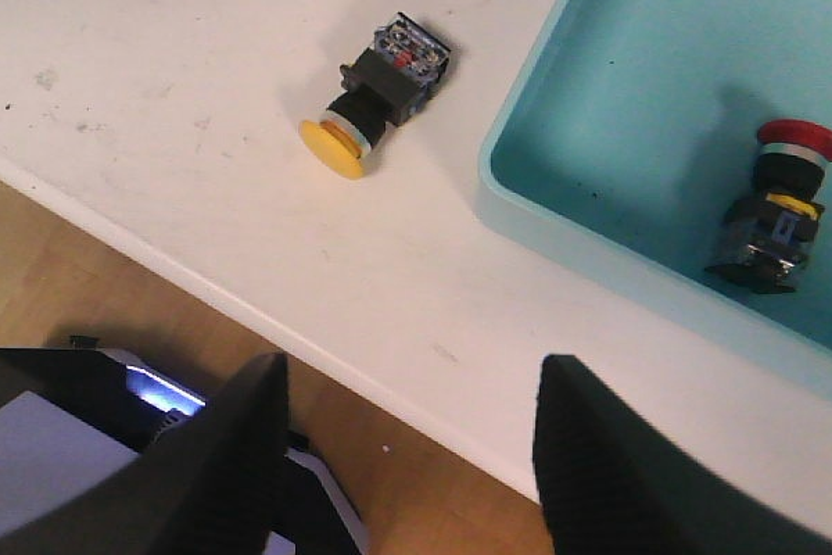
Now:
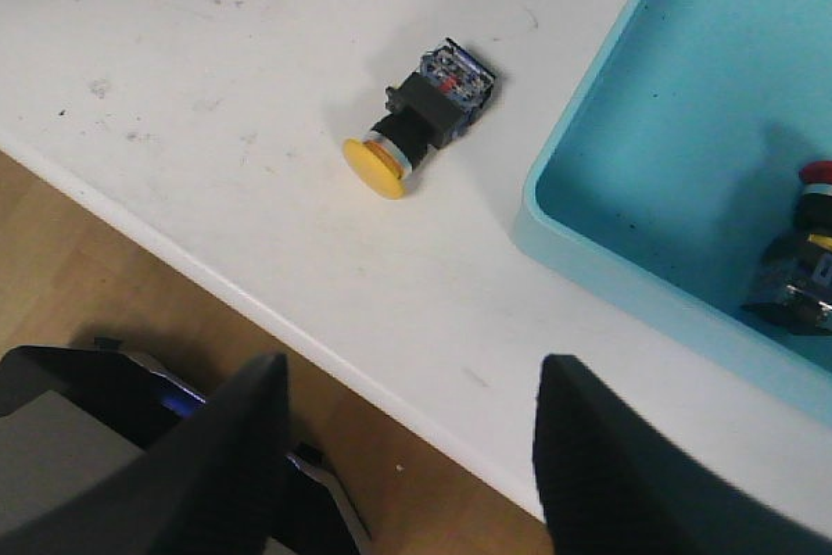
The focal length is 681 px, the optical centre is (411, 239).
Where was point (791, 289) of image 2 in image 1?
[751, 249]
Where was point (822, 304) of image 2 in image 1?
[783, 262]
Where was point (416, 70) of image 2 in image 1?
[370, 46]
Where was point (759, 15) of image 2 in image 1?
out of view
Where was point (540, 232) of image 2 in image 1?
[497, 204]
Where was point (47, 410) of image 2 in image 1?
[26, 410]
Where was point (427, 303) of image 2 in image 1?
[393, 282]
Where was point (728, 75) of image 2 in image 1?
[683, 39]
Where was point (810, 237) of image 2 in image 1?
[768, 197]
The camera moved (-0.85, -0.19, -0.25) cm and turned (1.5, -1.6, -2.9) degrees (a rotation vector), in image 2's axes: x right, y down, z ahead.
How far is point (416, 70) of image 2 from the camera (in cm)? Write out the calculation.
Match in image 1: (370, 46)
Lens distortion: small
Corrected for the turn = (370, 46) rotated by (-1.5, 1.6, 2.9) degrees = (399, 64)
Parallax in x = 399 - 416 = -17 px
Pixels from centre = 399 - 411 = -12 px
Depth = (focal length * move right - pixels from centre * move ahead) / parallax = (681 * (-0.85) - (-12) * (-0.25)) / (-17) = (-578.85 - 3) / (-17) = -581.85 / (-17) = 34.2 cm
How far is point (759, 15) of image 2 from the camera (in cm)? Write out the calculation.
Match in image 1: out of view, so can't triangulate
Depth ~ 35.9 cm
